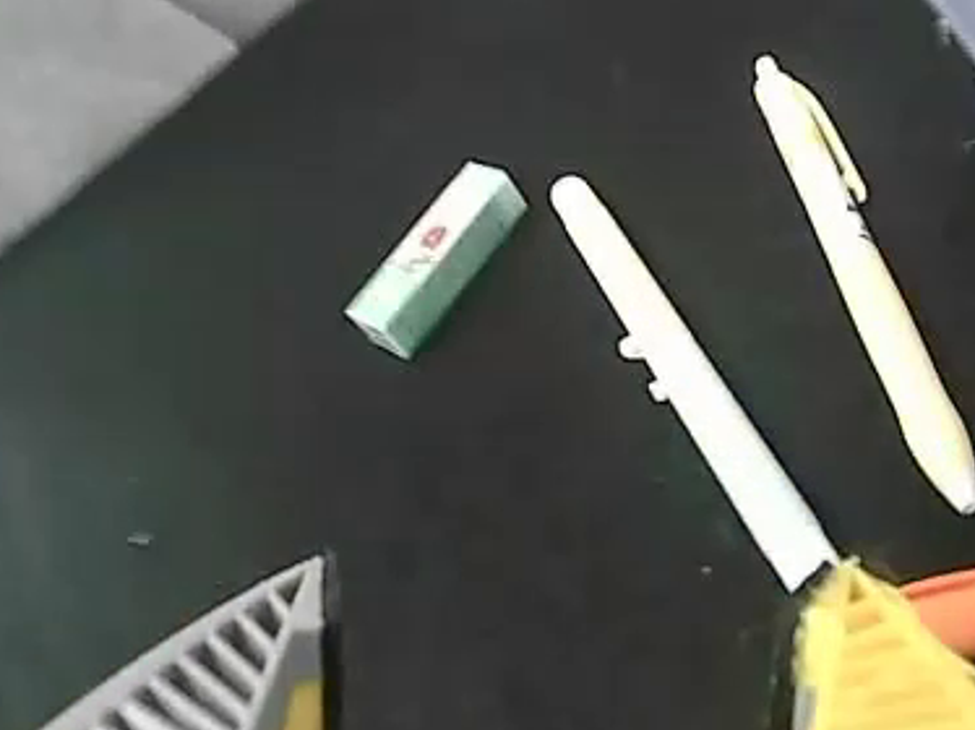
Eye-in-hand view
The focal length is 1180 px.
### Which is farther from the spot the photo was taken from, the eraser or the slim white pen at (788, 535)?
the eraser

### the eraser, width
2 centimeters

### How long is the eraser, measured along its longest visible side?
6 centimeters

### Now find how far the eraser at (410, 290) is from the slim white pen at (788, 535).
12 centimeters

